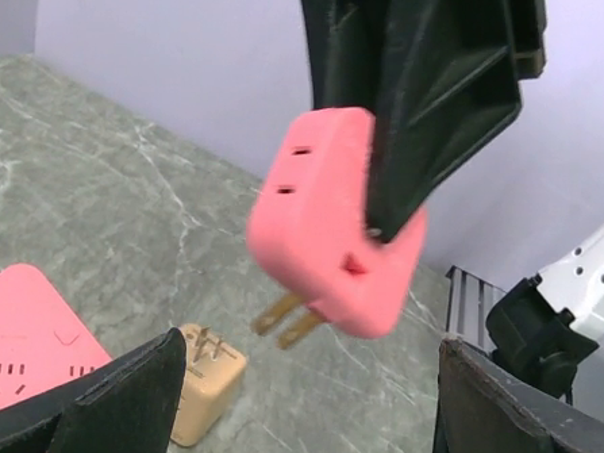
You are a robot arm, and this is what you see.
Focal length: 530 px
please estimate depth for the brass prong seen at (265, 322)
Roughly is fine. About 6 inches from the camera.
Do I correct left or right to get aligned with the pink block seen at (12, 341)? Confirmed: left.
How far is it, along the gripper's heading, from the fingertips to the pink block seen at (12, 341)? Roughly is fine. 4 inches more.
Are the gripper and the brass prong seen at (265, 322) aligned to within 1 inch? Yep.
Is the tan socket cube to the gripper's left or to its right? Left for the tan socket cube.
